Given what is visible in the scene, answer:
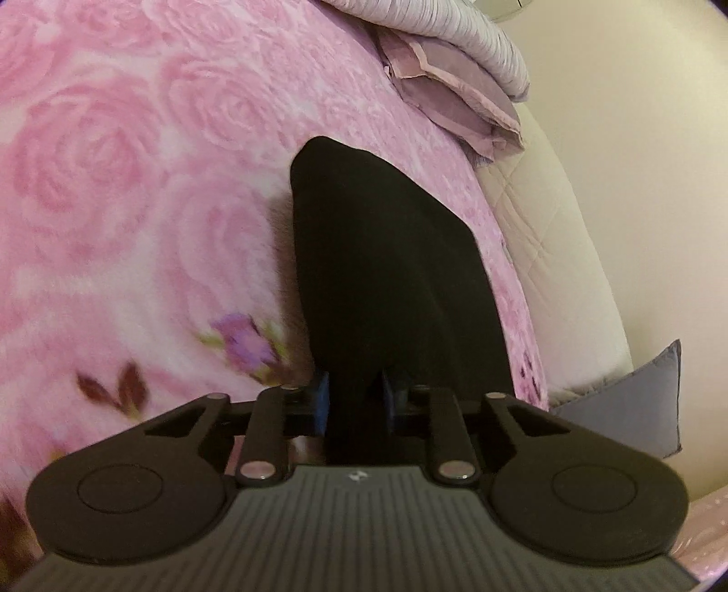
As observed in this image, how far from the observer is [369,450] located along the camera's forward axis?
0.489ft

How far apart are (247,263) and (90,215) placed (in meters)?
0.088

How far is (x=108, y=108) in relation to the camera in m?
0.129

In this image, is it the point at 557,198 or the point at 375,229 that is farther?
the point at 557,198

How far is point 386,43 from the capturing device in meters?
0.639

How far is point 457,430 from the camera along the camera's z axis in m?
0.077

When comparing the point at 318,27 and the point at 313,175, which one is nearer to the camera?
the point at 313,175

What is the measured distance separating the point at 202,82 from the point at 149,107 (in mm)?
65

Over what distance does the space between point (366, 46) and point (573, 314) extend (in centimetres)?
80.3

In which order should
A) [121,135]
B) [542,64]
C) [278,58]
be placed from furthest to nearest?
[542,64] → [278,58] → [121,135]

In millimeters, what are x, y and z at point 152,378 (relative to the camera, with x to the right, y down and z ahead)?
(-81, 33, 115)

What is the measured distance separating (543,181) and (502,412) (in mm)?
962

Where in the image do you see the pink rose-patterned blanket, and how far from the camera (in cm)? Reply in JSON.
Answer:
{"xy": [113, 205], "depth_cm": 12.3}

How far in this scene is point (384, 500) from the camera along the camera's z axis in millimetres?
53

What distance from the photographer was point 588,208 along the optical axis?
2.924 feet

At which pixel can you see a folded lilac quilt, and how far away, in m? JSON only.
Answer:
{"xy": [472, 74], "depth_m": 0.652}

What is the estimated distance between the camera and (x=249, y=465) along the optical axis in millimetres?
63

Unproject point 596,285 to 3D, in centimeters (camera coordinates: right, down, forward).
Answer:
(63.1, -2.1, 74.0)

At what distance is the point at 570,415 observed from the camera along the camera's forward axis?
2.216 feet

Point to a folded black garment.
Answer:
[391, 273]

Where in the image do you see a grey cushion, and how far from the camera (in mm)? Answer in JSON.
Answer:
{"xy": [637, 405], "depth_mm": 602}
